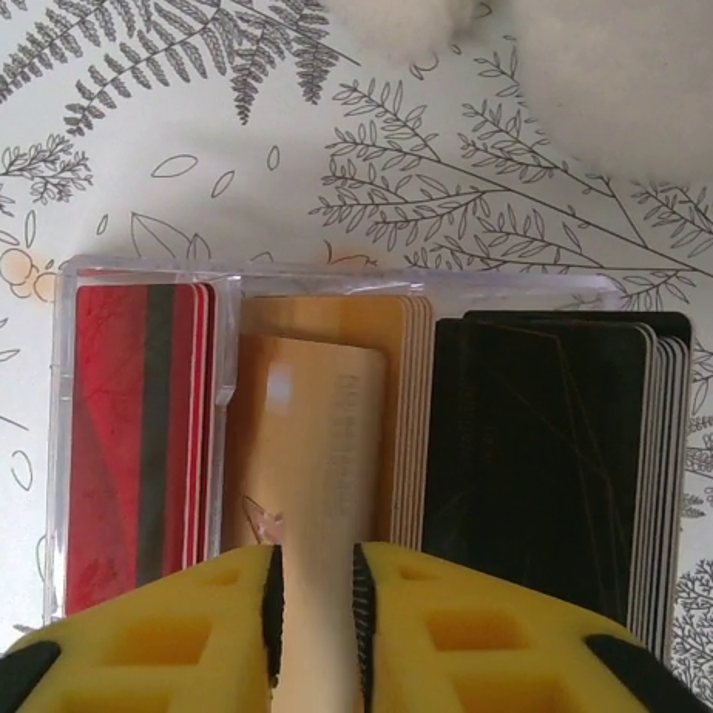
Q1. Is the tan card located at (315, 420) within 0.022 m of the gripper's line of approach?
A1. Yep.

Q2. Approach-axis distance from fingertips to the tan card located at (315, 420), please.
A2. Something like 2.5 cm.

